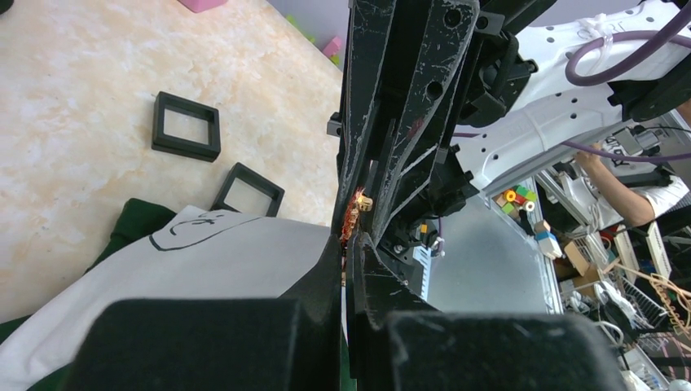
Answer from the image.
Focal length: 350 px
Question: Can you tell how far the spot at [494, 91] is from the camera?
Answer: Depth: 11.5 in.

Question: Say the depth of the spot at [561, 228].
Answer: Approximately 57.9 in.

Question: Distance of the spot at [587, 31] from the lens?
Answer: I'd say 12.7 in.

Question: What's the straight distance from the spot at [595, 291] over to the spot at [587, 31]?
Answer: The distance is about 114.4 in.

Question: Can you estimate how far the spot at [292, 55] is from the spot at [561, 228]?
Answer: I'd say 53.1 in.

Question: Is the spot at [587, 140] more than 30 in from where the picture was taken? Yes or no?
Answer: no

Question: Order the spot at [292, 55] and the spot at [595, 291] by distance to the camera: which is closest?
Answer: The spot at [292, 55] is in front.

